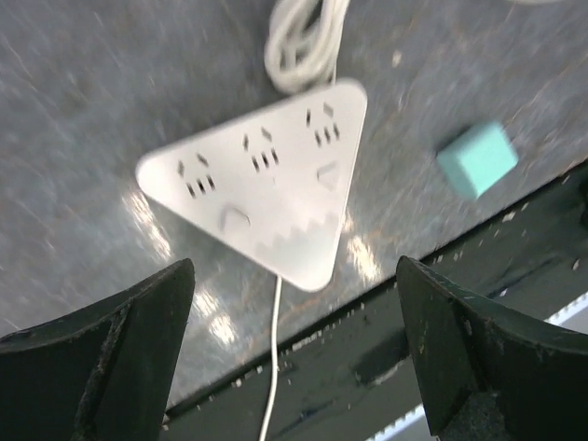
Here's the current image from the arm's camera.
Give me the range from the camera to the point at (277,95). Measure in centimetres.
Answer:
25.3
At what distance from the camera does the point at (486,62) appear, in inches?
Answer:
11.1
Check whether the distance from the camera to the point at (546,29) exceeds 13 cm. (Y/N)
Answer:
Y
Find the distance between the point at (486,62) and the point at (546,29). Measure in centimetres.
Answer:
5.9
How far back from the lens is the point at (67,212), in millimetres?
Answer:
238
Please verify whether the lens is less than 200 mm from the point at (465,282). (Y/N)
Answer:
N
